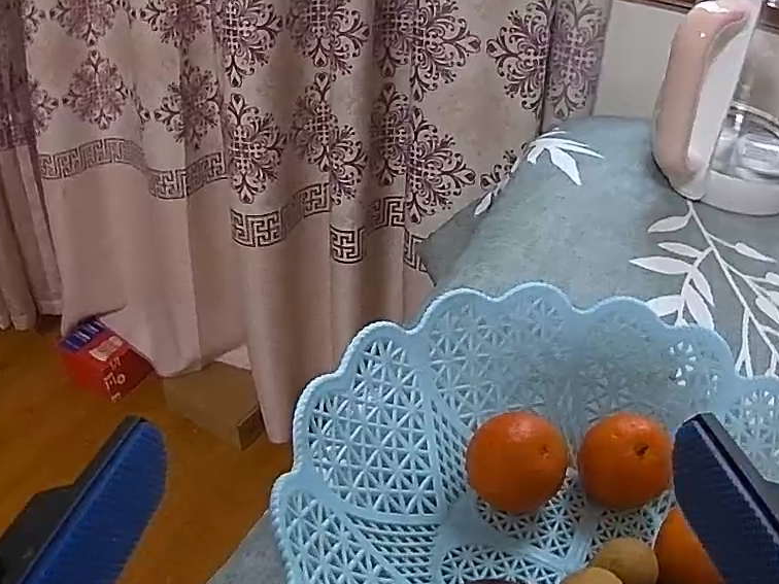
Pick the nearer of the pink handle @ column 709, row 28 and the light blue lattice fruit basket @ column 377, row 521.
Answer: The light blue lattice fruit basket, it seems.
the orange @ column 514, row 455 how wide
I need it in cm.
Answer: Approximately 3.8 cm.
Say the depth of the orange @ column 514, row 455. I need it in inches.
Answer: 8.6 in.
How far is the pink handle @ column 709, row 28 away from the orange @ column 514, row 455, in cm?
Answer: Looks like 31.1 cm.
